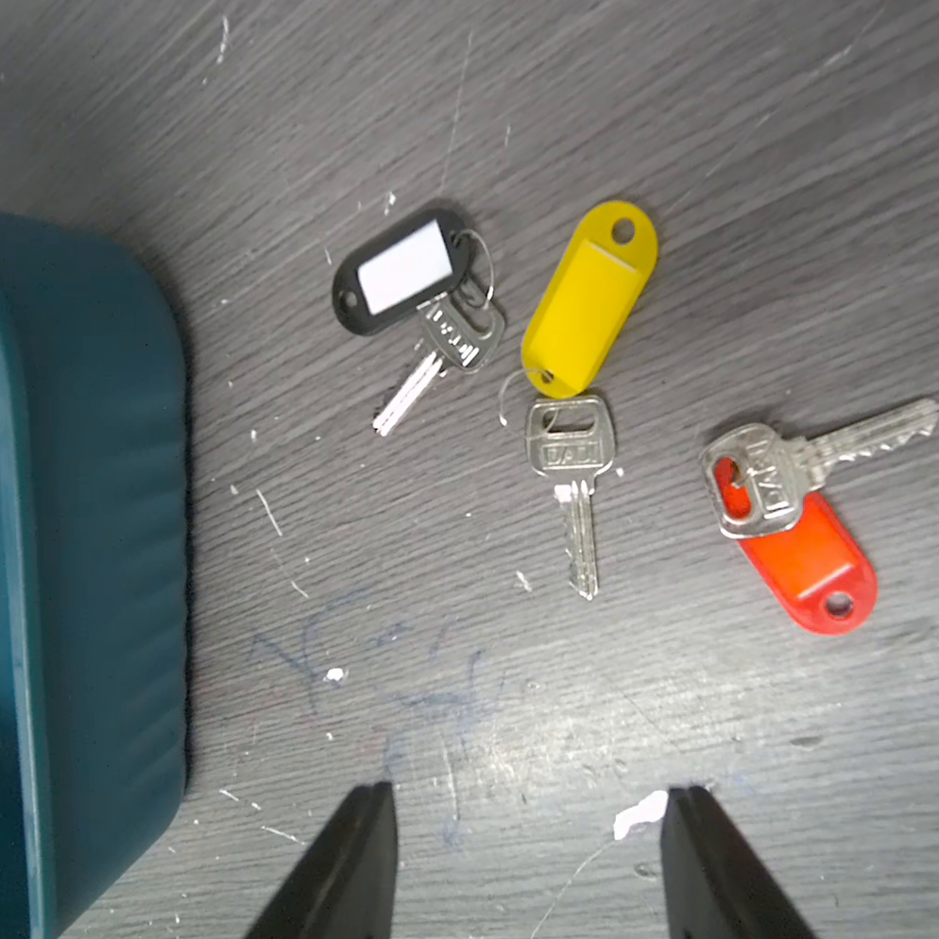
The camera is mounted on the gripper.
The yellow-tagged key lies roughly 12 centimeters from the fingertips.
